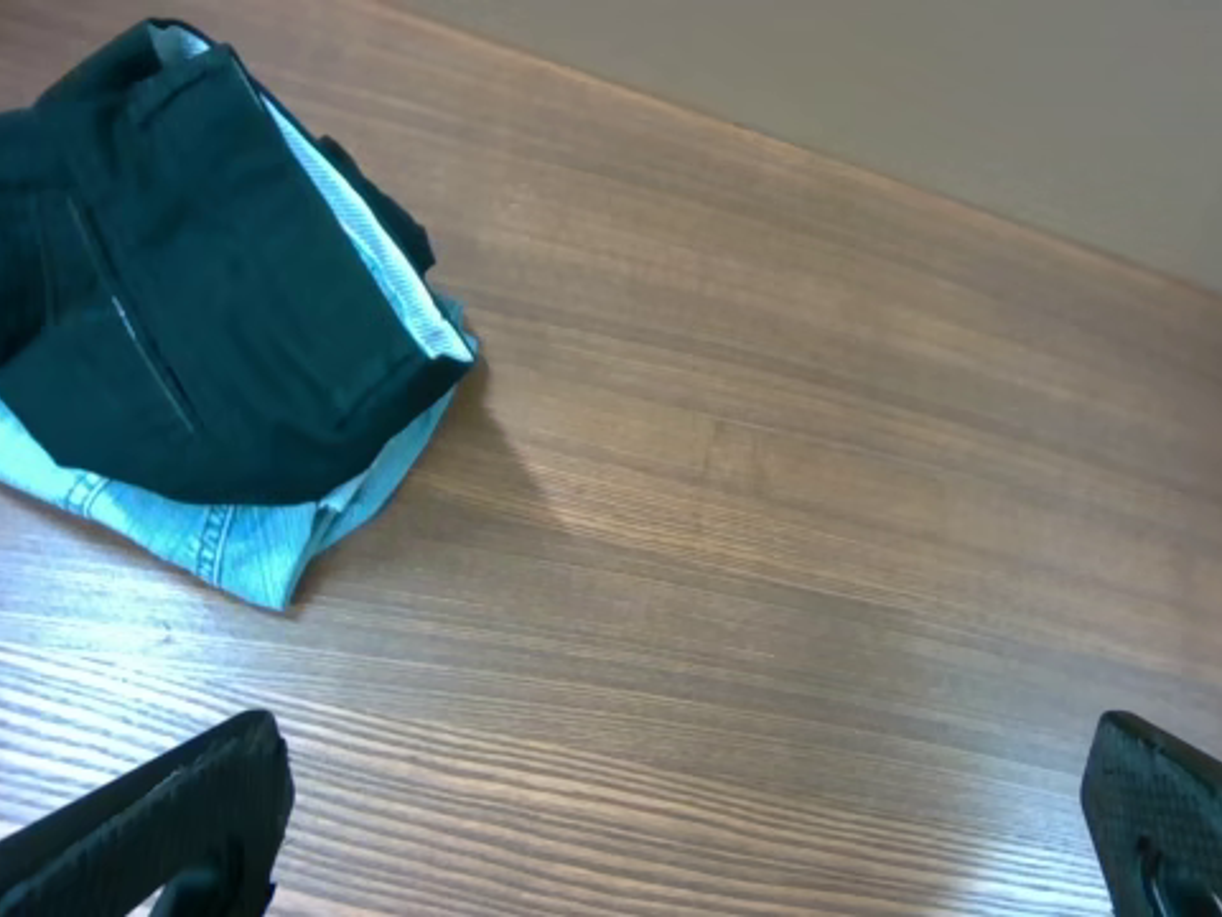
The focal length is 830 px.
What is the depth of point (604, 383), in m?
0.528
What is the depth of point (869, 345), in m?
0.608
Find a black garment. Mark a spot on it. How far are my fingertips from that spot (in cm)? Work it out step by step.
Where the fingertips would meet: pixel (685, 753), depth ≈ 9.5 cm
Black garment: pixel (118, 258), depth ≈ 34.5 cm
Forward = object depth - fingertip depth = 34.5 - 9.5 = 25.0 cm
Right of the fingertips ≈ -24.2 cm
Down from the fingertips ≈ -11.9 cm
Straight-line distance = √(forward² + right² + down²) = √(25.0² + (-24.2)² + (-11.9)²) = 36.8 cm
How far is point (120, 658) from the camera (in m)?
0.386
